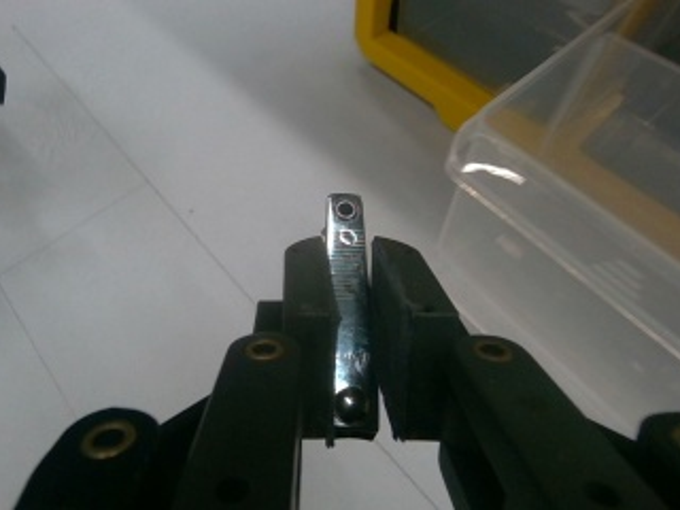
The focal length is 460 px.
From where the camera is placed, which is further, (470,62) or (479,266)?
(470,62)

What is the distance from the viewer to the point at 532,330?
19.5 centimetres

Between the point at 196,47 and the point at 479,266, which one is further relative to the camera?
the point at 196,47

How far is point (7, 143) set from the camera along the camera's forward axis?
266mm

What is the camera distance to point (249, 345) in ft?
0.235

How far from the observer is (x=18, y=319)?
214mm

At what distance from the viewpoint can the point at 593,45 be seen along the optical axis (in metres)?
0.167

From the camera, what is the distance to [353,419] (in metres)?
0.083

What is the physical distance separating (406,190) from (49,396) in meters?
0.202

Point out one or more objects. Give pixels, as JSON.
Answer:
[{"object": "small shiny metal strip", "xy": [345, 309]}]

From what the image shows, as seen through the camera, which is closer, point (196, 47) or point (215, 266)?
point (215, 266)

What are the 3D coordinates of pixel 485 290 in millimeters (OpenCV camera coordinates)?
(62, 15, 203)

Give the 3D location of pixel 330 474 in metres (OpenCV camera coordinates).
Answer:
(-0.004, 0.089, 0.187)

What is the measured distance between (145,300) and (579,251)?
0.610ft

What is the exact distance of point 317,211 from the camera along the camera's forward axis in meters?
0.248

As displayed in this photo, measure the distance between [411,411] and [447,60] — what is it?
23.7cm

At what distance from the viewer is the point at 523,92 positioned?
0.495 feet

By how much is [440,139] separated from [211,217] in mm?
139
